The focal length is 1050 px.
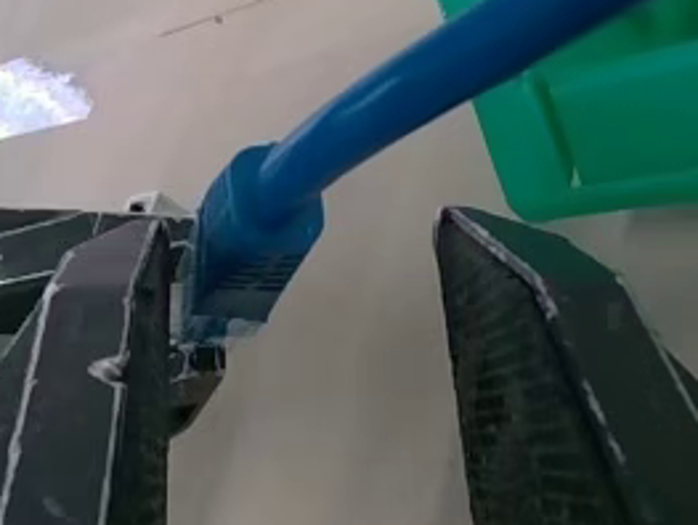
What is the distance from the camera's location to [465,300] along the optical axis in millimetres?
94

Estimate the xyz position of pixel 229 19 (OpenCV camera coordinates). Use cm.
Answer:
(-4.4, -9.1, 38.3)

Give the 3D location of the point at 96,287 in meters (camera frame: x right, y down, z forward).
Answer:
(-0.019, 0.002, 0.079)

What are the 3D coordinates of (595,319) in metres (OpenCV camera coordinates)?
(0.017, 0.004, 0.076)

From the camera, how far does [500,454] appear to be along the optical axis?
0.09 meters

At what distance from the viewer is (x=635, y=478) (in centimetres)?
6.6

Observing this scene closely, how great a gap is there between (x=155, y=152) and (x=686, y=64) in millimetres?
234

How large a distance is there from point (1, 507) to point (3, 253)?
86mm

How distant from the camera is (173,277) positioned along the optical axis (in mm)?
97

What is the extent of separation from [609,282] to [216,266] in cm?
3.5

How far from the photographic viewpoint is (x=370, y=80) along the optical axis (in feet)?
0.26

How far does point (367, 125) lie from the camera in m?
0.08

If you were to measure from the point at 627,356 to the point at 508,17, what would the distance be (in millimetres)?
24

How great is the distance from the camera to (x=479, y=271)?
0.09m

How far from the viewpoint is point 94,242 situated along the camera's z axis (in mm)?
88

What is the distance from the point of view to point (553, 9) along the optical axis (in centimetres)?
6.9
